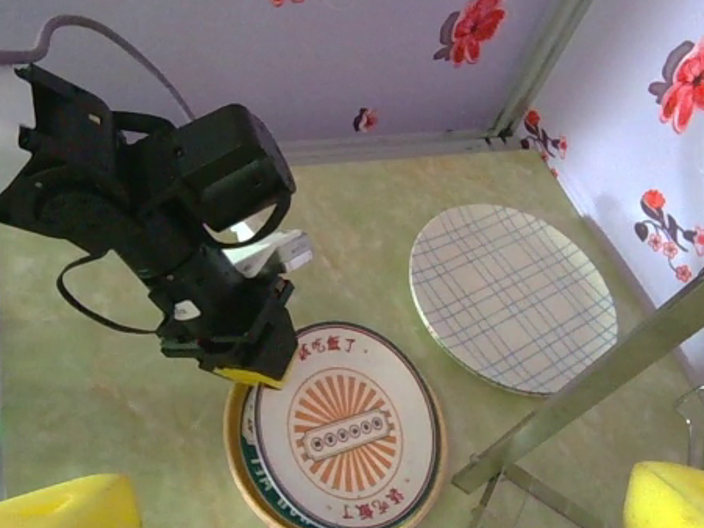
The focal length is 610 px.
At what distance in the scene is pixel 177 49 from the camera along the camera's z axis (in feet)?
2.215

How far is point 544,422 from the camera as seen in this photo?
1.417ft

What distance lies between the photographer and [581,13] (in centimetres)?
77.3

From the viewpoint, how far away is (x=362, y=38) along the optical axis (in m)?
0.741

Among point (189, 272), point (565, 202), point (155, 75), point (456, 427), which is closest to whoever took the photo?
point (189, 272)

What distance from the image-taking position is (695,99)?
65.1cm

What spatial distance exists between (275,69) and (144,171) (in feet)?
1.367

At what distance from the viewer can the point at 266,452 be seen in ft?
1.664

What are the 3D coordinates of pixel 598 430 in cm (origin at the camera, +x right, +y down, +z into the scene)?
(26.0, 17.5, 63.1)

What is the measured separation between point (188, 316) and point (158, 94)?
0.391m

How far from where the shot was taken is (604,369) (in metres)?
0.364

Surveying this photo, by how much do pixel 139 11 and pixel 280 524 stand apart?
513mm

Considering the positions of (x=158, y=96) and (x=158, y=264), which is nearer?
(x=158, y=264)

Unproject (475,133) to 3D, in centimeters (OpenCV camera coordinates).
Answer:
(19.0, -20.0, 92.8)

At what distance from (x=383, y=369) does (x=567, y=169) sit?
444 mm

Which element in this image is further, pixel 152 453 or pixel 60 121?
pixel 152 453

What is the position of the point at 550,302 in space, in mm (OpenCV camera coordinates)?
(231, 44, 701)

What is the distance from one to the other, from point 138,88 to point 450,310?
0.435 meters

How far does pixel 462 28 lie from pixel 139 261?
0.562 metres

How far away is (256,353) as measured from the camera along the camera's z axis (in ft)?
1.486

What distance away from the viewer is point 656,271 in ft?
2.390

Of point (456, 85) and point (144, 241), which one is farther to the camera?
point (456, 85)

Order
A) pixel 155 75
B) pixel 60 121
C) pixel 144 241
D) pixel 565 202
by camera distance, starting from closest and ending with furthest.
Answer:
pixel 60 121
pixel 144 241
pixel 155 75
pixel 565 202
